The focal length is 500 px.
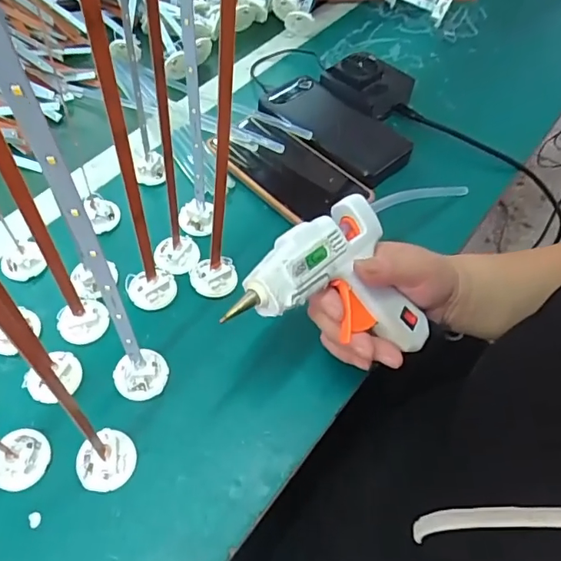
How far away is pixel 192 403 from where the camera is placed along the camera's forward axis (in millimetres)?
361

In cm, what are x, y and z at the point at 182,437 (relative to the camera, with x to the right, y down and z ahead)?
(-6.9, 11.0, 34.5)

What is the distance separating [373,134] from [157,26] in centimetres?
30.3

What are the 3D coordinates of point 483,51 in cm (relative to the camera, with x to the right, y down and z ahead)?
(24.4, -27.9, 63.0)

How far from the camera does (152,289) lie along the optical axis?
391 mm

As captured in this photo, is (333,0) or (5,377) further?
(333,0)

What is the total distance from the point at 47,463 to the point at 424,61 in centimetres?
58.6

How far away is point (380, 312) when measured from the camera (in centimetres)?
34.1

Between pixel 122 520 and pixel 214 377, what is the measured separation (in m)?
0.11

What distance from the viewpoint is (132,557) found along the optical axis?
300 millimetres

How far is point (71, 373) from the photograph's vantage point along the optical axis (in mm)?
352

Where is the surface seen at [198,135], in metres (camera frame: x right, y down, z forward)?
(-0.063, -0.110, 0.368)

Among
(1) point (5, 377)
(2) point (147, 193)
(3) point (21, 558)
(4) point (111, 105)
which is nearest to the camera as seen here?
(4) point (111, 105)

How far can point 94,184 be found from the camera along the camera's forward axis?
485mm

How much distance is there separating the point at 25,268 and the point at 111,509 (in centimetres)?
20.5

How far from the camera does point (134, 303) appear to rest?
0.39m

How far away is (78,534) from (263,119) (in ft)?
1.30

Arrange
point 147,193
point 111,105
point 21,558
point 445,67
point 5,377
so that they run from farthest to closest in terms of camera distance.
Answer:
1. point 445,67
2. point 147,193
3. point 5,377
4. point 21,558
5. point 111,105

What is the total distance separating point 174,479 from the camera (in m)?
0.33

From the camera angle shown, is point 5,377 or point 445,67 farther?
point 445,67

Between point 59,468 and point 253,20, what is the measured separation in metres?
0.57

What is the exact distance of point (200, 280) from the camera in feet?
1.31

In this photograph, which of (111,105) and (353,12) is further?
(353,12)
